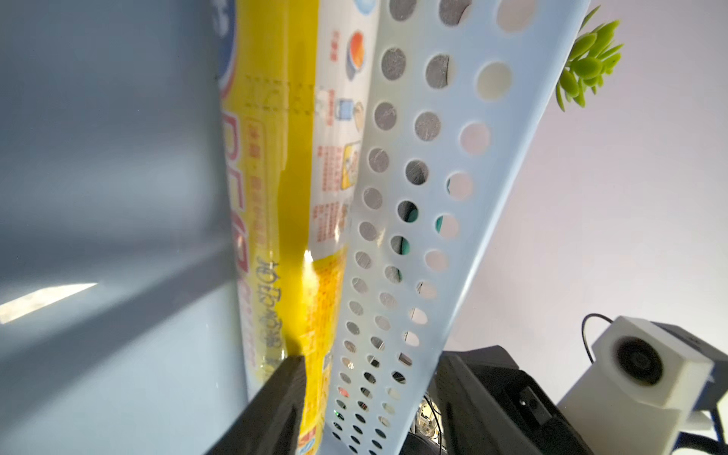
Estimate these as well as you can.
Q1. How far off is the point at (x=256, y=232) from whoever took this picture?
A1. 6.9 cm

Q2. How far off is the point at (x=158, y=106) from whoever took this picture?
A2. 6.3 cm

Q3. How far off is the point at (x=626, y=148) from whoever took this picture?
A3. 33.8 cm

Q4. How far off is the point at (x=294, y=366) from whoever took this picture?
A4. 8.6 cm

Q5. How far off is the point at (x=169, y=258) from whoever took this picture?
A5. 7.9 cm

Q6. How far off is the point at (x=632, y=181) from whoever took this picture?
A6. 34.9 cm

